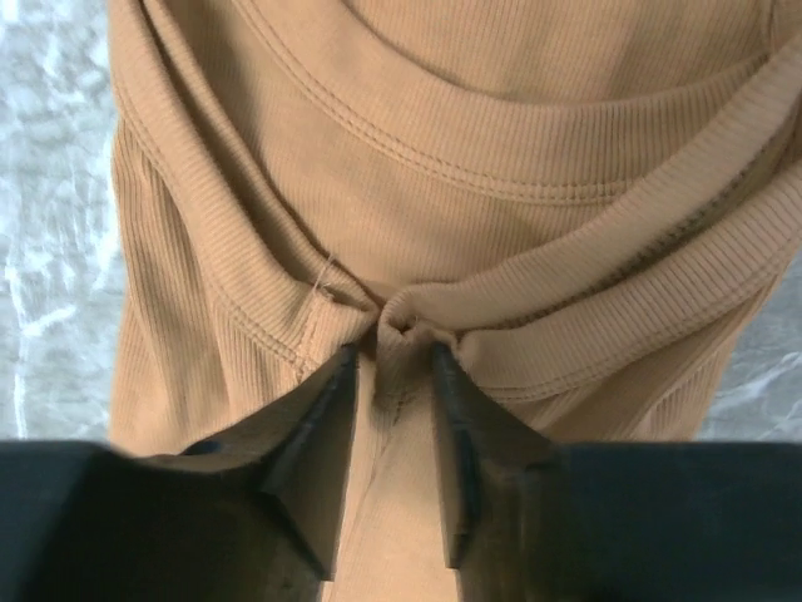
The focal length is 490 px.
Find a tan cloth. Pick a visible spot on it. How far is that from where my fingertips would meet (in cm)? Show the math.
Where the fingertips would meet: pixel (393, 360), depth ≈ 14.9 cm
Tan cloth: pixel (549, 187), depth ≈ 12.6 cm
Ahead = object depth - fingertip depth = 12.6 - 14.9 = -2.3 cm
Right of the fingertips ≈ 4.1 cm
Down from the fingertips ≈ -4.7 cm
Straight-line distance = √(ahead² + right² + down²) = √((-2.3)² + 4.1² + (-4.7)²) = 6.6 cm
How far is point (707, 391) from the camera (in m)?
0.134
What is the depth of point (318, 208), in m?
0.145
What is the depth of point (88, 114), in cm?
15.0
